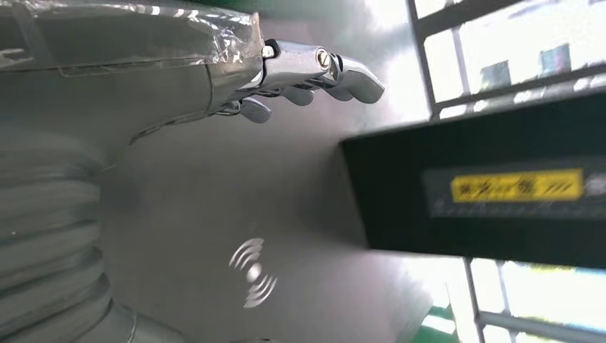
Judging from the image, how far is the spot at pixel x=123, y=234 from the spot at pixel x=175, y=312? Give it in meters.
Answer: As the crow flies, the spot at pixel x=123, y=234 to the spot at pixel x=175, y=312 is 0.065 metres.
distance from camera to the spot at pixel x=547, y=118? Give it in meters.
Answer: The distance between the lens and the spot at pixel x=547, y=118 is 0.227 metres.
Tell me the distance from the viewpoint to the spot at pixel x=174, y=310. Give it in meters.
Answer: The camera is separated from the spot at pixel x=174, y=310 by 0.206 metres.
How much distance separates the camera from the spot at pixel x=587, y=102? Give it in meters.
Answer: The photo places the spot at pixel x=587, y=102 at a depth of 0.210 metres.
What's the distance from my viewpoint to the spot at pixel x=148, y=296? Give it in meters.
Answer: In camera coordinates, the spot at pixel x=148, y=296 has a depth of 0.194 metres.
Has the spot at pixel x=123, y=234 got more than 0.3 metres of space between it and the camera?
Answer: No.
